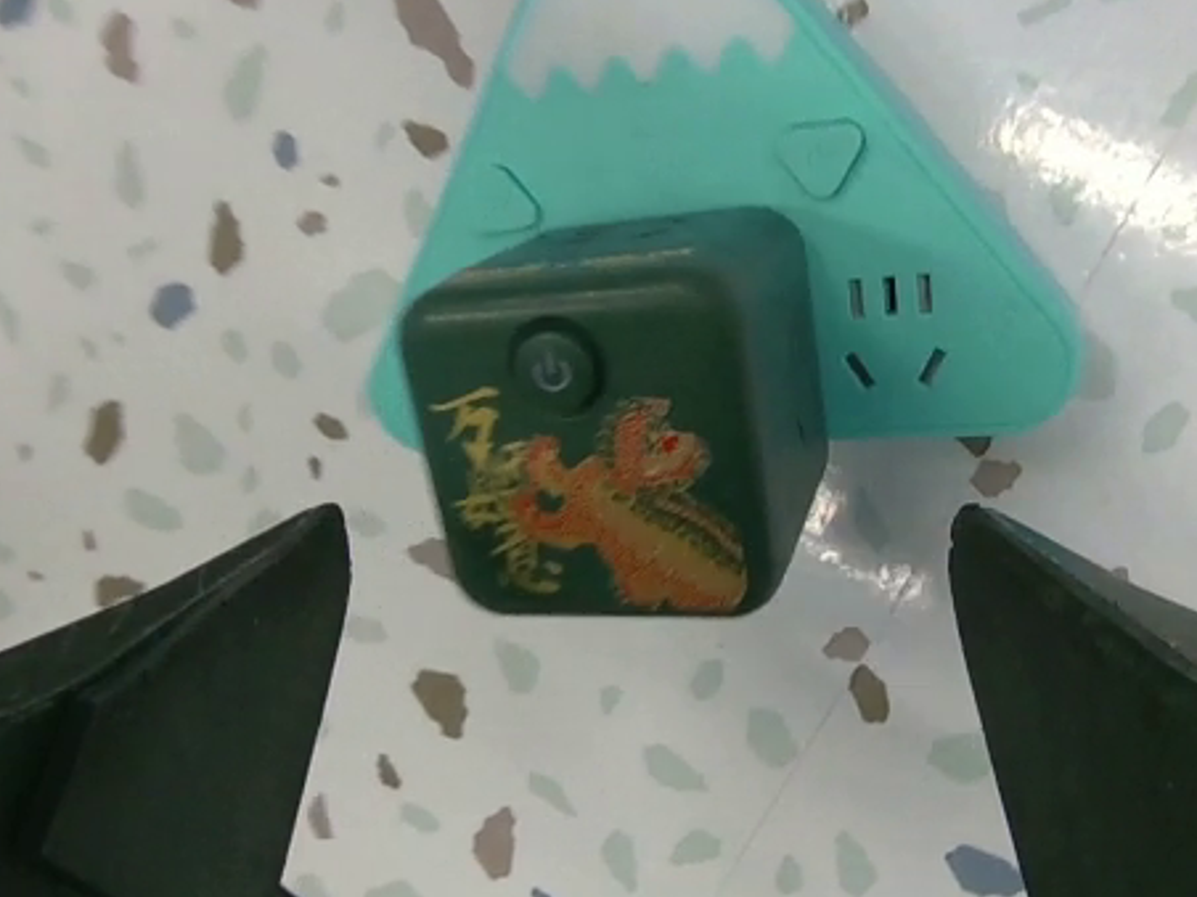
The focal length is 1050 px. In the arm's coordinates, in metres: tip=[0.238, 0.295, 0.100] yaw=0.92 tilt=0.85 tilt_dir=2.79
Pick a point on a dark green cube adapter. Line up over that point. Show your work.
Dark green cube adapter: at (615, 374)
Going straight down, the gripper lands at: (662, 526)
Offset right in the image ≈ -0.006 m
Offset up in the image ≈ 0.022 m
Image right, in the arm's axes = (cos(yaw), sin(yaw)) = (cos(0.92), sin(0.92)) = (0.606, 0.796)
Image up, in the arm's axes = (-sin(yaw), cos(yaw)) = (-0.796, 0.606)
Move = offset right · image right + offset up · image up = -0.006 · (0.606, 0.796) + 0.022 · (-0.796, 0.606) = (-0.021, 0.009) m
Target = tip + move = (0.238, 0.295) + (-0.021, 0.009) = (0.217, 0.304) m
Length of the move = √((-0.021)² + 0.009²) = 0.023 m
Lined up before moving (within 0.02 m)? 0.023 ≥ 0.02, so no
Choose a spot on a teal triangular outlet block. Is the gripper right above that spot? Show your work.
Teal triangular outlet block: at (673, 75)
Going straight down, the gripper lands at: (662, 526)
Offset right in the image ≈ -0.012 m
Offset up in the image ≈ 0.077 m
Image right, in the arm's axes = (cos(yaw), sin(yaw)) = (cos(0.92), sin(0.92)) = (0.606, 0.796)
Image up, in the arm's axes = (-sin(yaw), cos(yaw)) = (-0.796, 0.606)
Move = offset right · image right + offset up · image up = -0.012 · (0.606, 0.796) + 0.077 · (-0.796, 0.606) = (-0.069, 0.037) m
Target = tip + move = (0.238, 0.295) + (-0.069, 0.037) = (0.169, 0.332) m
Length of the move = √((-0.069)² + 0.037²) = 0.078 m
Lined up (within 0.02 m)? 0.078 ≥ 0.02, so no
